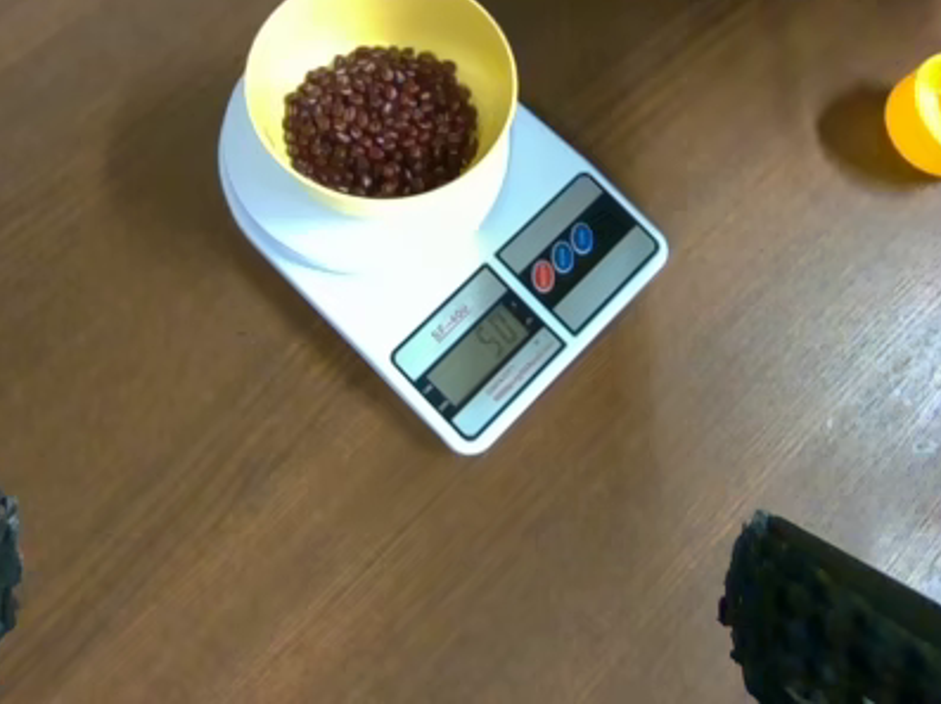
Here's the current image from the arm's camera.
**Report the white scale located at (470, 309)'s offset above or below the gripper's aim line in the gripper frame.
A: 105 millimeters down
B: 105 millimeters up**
A: 105 millimeters down

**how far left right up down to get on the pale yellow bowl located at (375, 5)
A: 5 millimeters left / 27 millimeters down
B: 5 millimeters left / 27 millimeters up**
B: 5 millimeters left / 27 millimeters up

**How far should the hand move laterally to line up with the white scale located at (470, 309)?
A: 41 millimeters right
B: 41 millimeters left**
A: 41 millimeters right

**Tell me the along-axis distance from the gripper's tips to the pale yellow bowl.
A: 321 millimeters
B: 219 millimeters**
A: 321 millimeters

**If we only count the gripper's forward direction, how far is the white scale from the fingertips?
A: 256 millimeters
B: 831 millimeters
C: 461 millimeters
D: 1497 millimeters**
A: 256 millimeters

